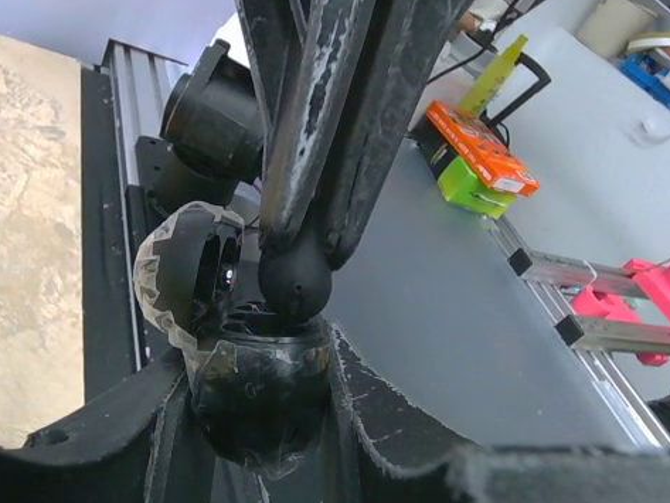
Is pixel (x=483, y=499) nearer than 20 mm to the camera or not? No.
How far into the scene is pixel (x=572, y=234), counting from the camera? 2314 mm.
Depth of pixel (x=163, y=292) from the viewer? 91 mm.
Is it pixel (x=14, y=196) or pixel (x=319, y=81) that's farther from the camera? Pixel (x=14, y=196).
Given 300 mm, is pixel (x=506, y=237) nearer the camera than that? No.
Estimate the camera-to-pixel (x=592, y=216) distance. 2257 mm.
